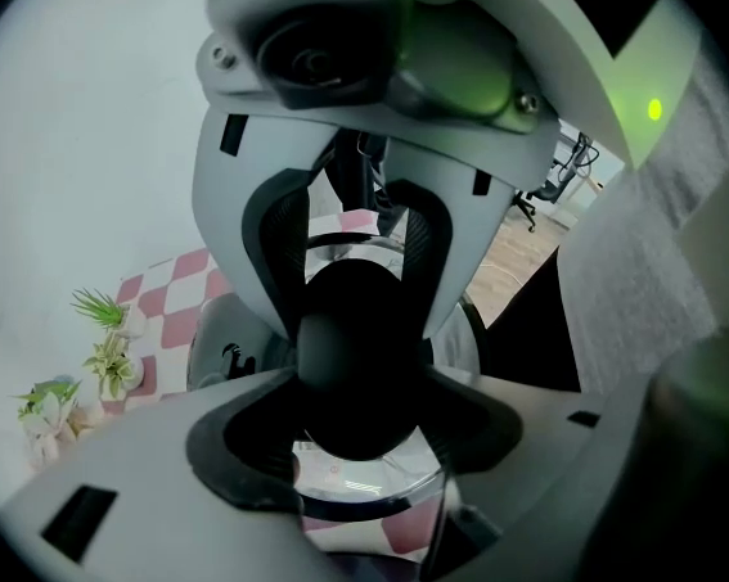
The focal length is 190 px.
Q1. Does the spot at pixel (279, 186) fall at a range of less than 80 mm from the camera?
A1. yes

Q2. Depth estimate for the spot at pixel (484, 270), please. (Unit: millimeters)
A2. 1252 mm

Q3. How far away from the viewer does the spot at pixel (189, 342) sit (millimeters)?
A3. 222 mm

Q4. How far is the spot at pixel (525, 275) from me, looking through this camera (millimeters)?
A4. 1270 mm

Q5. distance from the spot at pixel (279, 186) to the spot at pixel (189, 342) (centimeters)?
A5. 30.2 cm

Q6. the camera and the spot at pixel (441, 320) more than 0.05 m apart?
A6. yes

